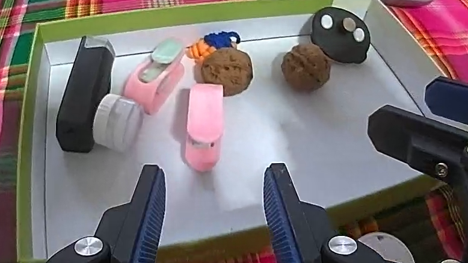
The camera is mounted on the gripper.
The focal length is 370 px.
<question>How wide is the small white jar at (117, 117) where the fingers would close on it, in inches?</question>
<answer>0.9in.</answer>
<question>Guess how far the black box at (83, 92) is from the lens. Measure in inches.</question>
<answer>7.1in.</answer>
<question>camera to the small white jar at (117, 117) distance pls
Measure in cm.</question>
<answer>17.5cm.</answer>
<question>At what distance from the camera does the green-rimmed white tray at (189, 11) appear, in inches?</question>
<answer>9.0in.</answer>
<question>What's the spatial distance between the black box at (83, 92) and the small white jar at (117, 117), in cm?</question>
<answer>2.3cm.</answer>
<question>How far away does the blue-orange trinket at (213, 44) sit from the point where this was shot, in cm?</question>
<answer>23.1cm.</answer>
